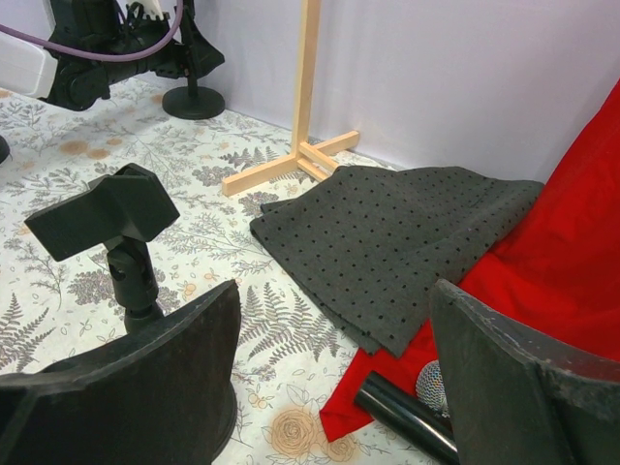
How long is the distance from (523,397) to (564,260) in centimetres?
44.8

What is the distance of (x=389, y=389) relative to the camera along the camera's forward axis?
1.181 feet

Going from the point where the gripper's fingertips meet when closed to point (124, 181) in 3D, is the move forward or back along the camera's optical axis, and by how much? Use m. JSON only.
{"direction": "forward", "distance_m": 0.049}

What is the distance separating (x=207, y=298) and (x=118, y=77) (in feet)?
1.854

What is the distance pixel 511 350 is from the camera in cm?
8.0

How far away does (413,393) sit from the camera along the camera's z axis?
1.274ft

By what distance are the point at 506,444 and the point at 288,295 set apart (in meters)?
0.403

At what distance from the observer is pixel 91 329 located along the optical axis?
1.386 feet

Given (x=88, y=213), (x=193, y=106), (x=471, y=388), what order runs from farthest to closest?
(x=193, y=106), (x=88, y=213), (x=471, y=388)

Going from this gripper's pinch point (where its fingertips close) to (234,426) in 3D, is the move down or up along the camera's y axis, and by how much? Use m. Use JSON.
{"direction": "down", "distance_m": 0.148}

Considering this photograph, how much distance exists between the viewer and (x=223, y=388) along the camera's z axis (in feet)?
0.421

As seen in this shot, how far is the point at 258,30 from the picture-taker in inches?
27.42

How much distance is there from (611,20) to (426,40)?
0.747 feet

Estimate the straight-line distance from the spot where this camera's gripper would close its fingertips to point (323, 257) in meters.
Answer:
0.359

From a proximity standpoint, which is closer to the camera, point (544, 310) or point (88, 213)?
point (88, 213)

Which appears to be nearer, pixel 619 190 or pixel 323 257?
pixel 619 190

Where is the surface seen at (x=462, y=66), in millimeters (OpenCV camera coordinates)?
(221, -240, 593)

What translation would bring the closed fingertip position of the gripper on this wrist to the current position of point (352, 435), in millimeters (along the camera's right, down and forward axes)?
(29, 160, 217)

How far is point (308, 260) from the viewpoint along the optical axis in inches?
19.90

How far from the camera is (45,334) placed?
415mm

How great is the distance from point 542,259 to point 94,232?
461 millimetres

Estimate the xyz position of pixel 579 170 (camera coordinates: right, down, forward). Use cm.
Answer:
(29.1, -6.6, 43.1)

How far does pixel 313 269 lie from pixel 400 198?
0.502 ft

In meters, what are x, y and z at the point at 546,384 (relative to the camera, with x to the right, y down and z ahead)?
(0.038, 0.024, 0.064)

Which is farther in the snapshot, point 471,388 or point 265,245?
point 265,245

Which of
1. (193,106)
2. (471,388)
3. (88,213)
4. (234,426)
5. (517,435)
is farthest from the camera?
(193,106)

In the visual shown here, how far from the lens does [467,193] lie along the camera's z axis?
623 millimetres
